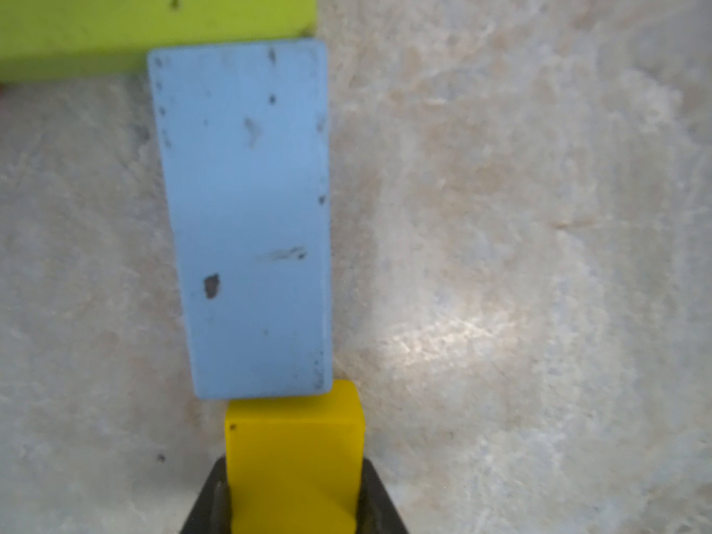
From the viewpoint of this photo, the scuffed light-blue rectangular block @ (x=250, y=216) is 2.4 inches away.
The surface at (x=152, y=331) appears at a camera distance of 3.1 inches.
Seen from the camera, the lime-green rectangular block @ (x=112, y=7) lies at a depth of 1.9 inches.
The estimated depth of the surface at (x=274, y=210) from the camera is 2.4 inches.
The surface at (x=543, y=451) and the surface at (x=14, y=437) differ in depth, and the closer of them is the surface at (x=14, y=437).
By my estimate, the surface at (x=332, y=508) is 3.1 inches from the camera.
From where the picture was taken, the surface at (x=30, y=228) is about 2.6 inches away.
Relative to the camera, the surface at (x=661, y=228) sits at a depth of 3.7 inches.
